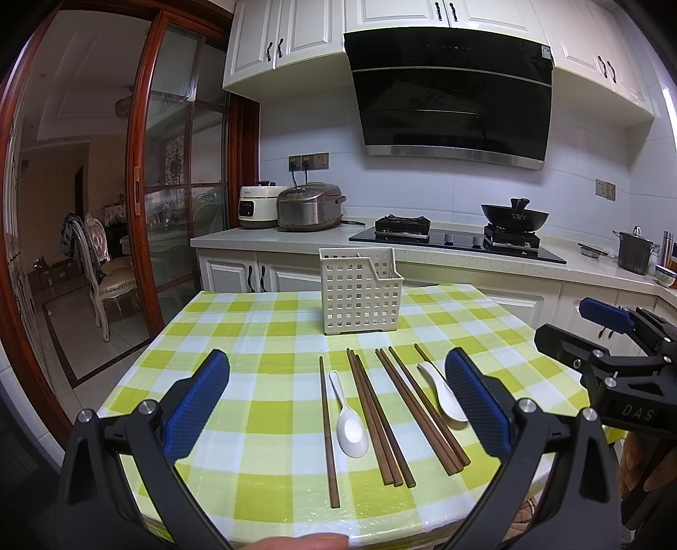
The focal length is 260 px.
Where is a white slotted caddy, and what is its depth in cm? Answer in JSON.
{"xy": [360, 292], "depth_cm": 46.1}
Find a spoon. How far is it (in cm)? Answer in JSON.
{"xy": [349, 419], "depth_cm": 26.5}
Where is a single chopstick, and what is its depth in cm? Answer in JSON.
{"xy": [328, 432], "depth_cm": 26.7}
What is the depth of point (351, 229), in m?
1.158
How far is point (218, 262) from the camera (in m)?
1.103
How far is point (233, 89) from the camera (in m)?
1.101
